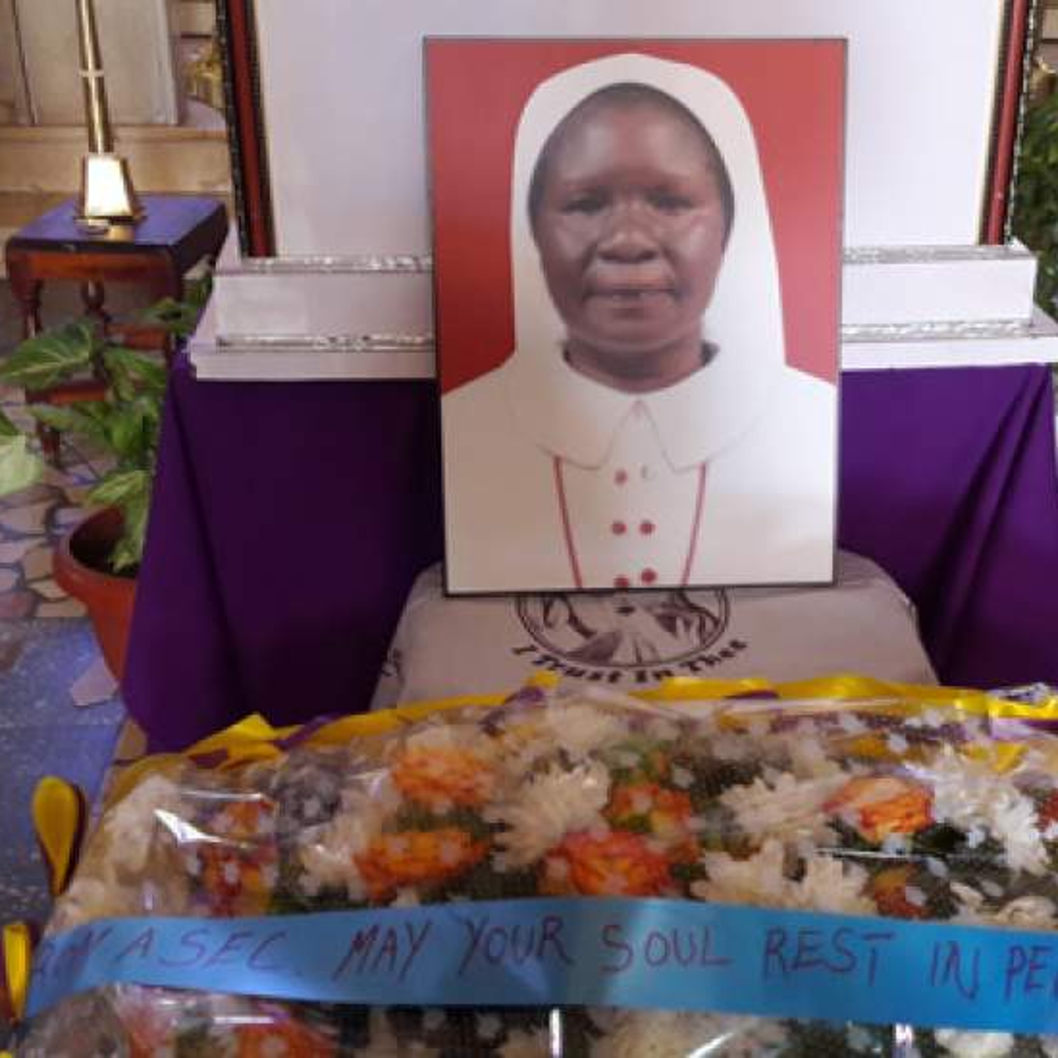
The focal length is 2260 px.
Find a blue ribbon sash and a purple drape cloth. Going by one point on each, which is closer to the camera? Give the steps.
Blue ribbon sash: at (692, 966), depth ~ 175.0 cm
Purple drape cloth: at (363, 525), depth ~ 249.4 cm
Comparison: 175.0 < 249.4
Closer: blue ribbon sash
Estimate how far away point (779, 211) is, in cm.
237.9
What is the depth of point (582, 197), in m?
2.35
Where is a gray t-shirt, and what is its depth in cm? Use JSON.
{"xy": [654, 636], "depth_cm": 239.6}
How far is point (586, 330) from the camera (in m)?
2.40
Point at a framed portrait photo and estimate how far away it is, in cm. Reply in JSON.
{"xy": [636, 311], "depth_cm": 239.0}
